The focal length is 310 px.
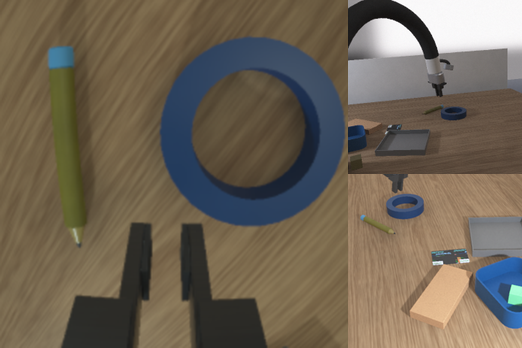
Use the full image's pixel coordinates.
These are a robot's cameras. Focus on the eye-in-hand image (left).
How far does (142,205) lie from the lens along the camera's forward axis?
0.679 ft

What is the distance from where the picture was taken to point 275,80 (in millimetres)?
182

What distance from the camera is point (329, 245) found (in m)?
0.212

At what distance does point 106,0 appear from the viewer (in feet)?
0.561

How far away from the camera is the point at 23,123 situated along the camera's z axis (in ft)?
0.635

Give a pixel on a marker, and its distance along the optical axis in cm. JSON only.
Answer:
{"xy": [66, 139], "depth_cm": 18.1}

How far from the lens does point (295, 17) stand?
0.558 feet

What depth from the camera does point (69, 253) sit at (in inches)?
8.64

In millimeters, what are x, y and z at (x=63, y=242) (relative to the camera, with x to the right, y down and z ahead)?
(-83, 51, 217)

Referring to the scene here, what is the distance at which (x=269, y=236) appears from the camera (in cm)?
21.1
